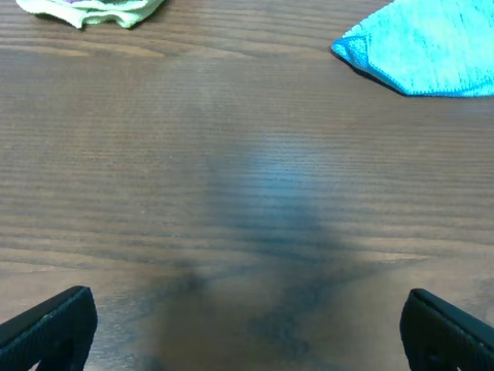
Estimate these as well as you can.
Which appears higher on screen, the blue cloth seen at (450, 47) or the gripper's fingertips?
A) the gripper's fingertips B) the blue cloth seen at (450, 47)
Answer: B)
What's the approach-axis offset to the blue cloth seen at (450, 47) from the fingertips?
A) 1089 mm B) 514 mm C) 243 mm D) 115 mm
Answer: C)
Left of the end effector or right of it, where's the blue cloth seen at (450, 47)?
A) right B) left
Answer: A)
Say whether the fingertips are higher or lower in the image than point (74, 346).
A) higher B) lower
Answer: A)
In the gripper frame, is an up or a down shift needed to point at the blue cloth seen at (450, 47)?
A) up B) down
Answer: A)
